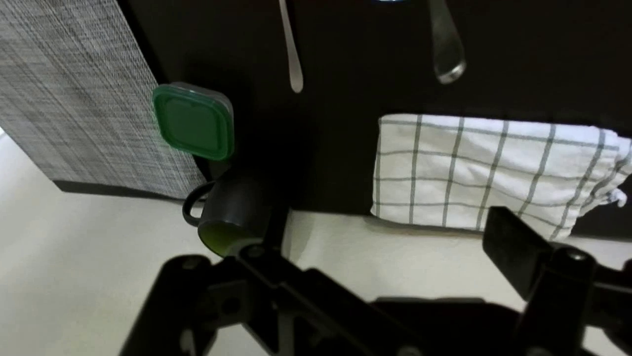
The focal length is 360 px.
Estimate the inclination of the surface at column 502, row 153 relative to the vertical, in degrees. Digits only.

78

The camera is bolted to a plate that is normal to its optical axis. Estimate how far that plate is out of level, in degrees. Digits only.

49

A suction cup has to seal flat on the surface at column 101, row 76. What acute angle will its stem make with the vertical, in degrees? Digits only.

5

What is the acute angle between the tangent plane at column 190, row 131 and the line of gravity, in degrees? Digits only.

88

